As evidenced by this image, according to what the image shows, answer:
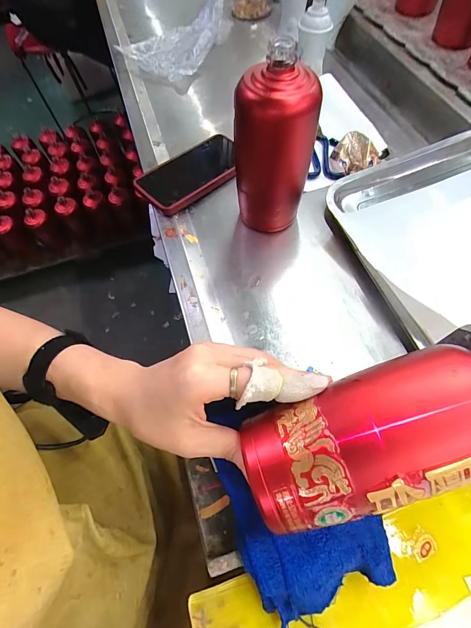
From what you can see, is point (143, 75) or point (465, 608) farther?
point (143, 75)

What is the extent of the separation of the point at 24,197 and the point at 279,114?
1.08 metres

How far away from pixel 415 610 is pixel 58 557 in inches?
9.93

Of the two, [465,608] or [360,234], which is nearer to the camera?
[465,608]

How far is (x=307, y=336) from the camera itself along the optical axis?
0.35 meters

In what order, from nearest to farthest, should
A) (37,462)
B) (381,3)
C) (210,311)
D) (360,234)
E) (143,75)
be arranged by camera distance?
(37,462) → (210,311) → (360,234) → (143,75) → (381,3)

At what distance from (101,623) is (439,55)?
91.6cm

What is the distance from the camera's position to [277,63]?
0.29 m

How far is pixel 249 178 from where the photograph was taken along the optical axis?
0.37 metres

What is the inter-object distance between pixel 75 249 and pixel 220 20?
2.818 ft

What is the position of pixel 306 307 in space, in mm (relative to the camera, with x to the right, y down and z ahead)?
(81, -7, 370)

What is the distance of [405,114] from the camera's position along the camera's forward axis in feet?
2.02

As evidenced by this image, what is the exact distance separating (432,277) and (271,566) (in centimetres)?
42.2

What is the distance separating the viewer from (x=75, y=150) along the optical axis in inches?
46.74

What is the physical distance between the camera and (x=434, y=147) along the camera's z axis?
1.446 feet

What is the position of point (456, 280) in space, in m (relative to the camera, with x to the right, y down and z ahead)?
(0.316, -0.047, 0.461)

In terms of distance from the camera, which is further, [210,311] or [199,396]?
[210,311]

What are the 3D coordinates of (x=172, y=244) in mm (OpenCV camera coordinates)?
(-81, -91, 420)

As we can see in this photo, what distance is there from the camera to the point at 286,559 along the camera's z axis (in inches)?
8.67

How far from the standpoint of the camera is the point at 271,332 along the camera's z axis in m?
0.36

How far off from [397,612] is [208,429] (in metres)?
0.19

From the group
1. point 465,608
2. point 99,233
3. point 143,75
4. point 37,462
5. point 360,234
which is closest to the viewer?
point 37,462

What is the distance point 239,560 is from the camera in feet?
0.77
